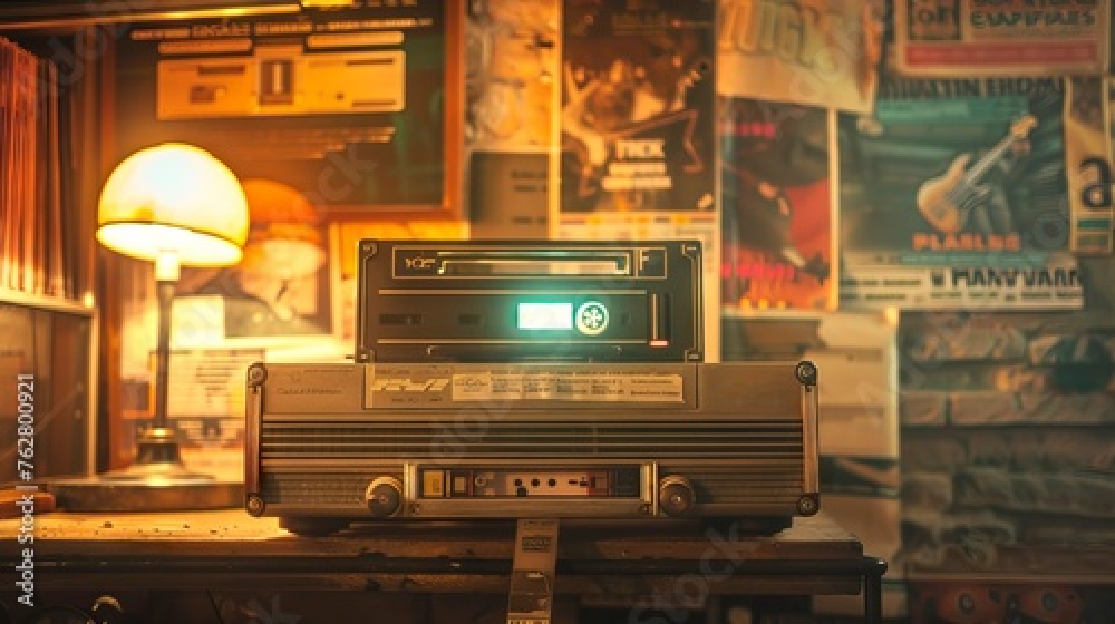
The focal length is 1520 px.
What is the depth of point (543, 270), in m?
1.507
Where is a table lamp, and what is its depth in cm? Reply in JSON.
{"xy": [170, 237], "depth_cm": 175.6}
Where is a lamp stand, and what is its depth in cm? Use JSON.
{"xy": [152, 449], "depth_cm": 171.7}
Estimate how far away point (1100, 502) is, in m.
1.827
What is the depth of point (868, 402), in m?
1.855
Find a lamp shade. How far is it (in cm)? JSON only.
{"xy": [175, 208], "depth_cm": 166.9}
